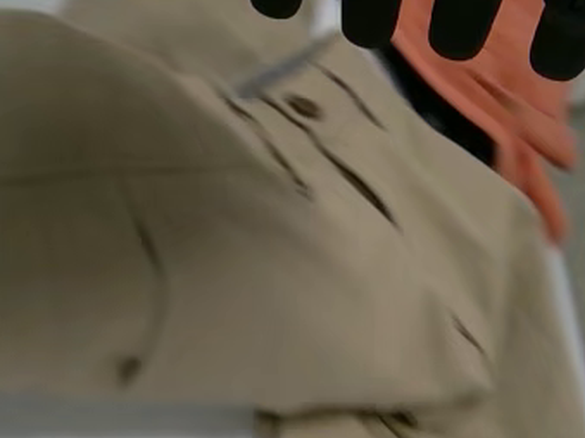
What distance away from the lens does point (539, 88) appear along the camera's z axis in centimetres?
69.6

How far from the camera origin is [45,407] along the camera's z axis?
210 millimetres

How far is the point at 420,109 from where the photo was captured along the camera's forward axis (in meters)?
0.574

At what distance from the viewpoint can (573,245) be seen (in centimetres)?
87.5

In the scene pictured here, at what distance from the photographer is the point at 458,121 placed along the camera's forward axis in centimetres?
56.6

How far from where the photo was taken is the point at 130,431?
0.230 metres
